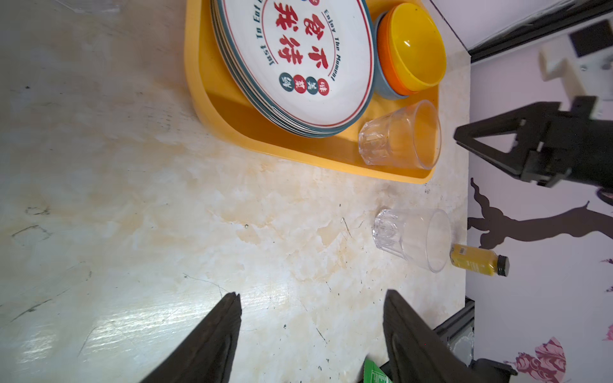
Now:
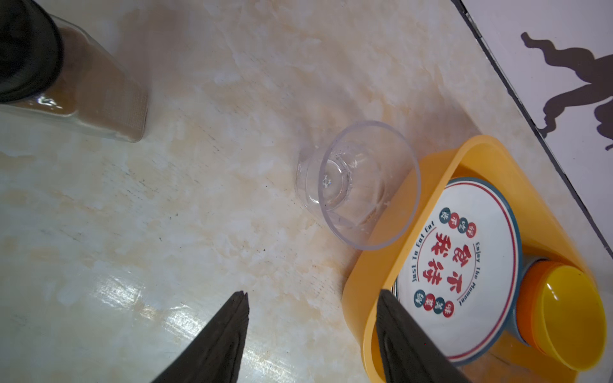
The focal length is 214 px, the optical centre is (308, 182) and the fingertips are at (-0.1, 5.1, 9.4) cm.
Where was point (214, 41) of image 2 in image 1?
out of view
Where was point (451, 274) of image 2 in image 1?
[311, 49]
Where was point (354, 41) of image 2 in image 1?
out of view
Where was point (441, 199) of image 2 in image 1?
out of view
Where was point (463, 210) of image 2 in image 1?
out of view
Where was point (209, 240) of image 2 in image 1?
out of view
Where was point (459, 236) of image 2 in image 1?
[303, 5]
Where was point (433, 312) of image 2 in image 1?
[308, 93]
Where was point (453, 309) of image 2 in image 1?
[327, 85]
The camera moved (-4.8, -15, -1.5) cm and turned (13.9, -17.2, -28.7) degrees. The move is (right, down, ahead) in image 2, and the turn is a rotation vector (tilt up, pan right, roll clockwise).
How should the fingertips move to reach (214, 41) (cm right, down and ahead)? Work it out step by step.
Match in image 1: out of view, so can't triangulate
Depth by eye ≈ 19.3 cm
Right of the camera ≈ -8.6 cm
Down from the camera ≈ -11.9 cm
From the fingertips = (right, down, depth) - fingertips = (-8.6, -11.9, 19.3) - (-0.1, 5.1, 9.4) = (-8.5, -17.0, 9.9) cm
Is that point where the fingertips would close? no
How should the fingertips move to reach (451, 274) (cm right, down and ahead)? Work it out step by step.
Match in image 1: (311, 49)
Lens distortion: small, but non-square pixels can throw off triangulation
Depth by eye ≈ 26.1 cm
Right of the camera ≈ 17.4 cm
Down from the camera ≈ 10.5 cm
From the fingertips = (right, down, depth) - fingertips = (17.4, 10.5, 26.1) - (-0.1, 5.1, 9.4) = (17.5, 5.4, 16.7) cm
Is that point where the fingertips would close? no
